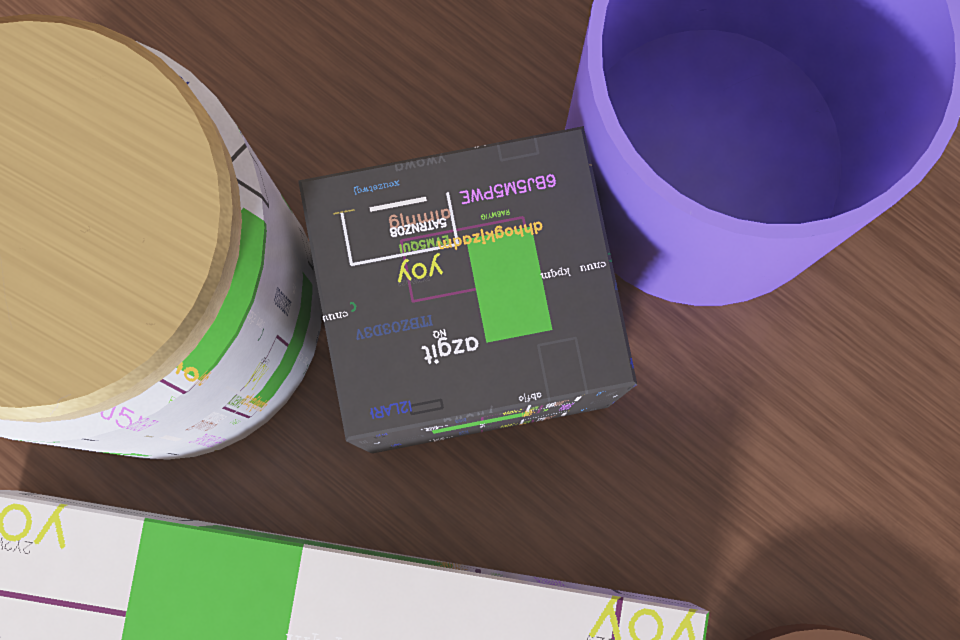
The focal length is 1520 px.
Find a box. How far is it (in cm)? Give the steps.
Position in the image: (467, 291)
Opposite edges: (324, 319), (612, 264)
Apparent span = √((612 - 324)² + (319 - 264)²) = 293 px
Physical span ≈ 6.5 cm
Distance from the camera = focal length × physical span / apparent span = 1520 × 6.5 / 293 = 33.7 cm
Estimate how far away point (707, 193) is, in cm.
41.8
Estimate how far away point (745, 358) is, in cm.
41.6
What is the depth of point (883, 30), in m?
0.359
